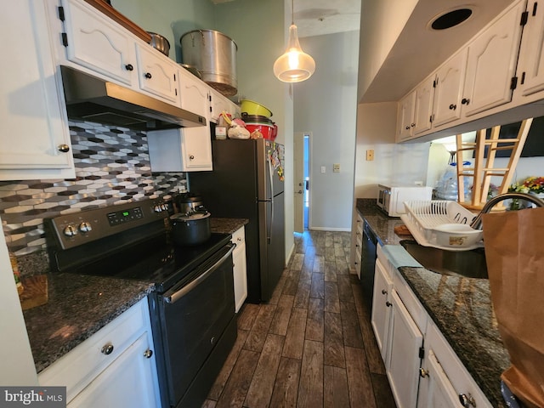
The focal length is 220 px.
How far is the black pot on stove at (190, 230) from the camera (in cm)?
140.0
